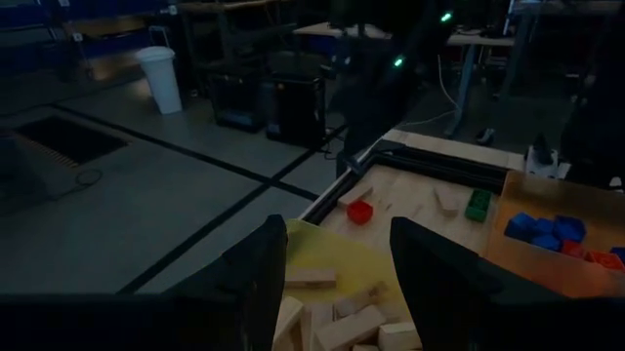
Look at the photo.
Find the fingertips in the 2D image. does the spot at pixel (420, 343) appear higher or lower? Lower.
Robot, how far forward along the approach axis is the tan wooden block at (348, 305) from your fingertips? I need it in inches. Around 7.5 inches.
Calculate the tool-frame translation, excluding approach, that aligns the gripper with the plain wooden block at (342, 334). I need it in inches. 0.7 inches to the right and 8.1 inches down.
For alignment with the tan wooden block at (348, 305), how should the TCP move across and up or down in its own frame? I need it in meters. 0.027 meters to the right and 0.202 meters down.
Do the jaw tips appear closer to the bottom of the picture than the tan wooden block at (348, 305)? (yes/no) No.
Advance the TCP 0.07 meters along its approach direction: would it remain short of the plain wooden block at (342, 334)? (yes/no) Yes.
